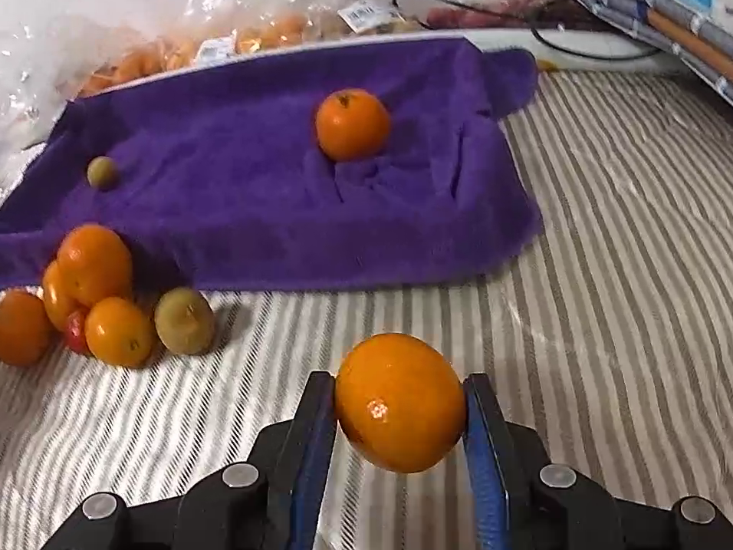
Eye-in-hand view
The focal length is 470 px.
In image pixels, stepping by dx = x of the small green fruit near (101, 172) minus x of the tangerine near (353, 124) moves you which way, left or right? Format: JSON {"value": "left"}
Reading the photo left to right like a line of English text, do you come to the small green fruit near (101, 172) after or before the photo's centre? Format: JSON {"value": "before"}
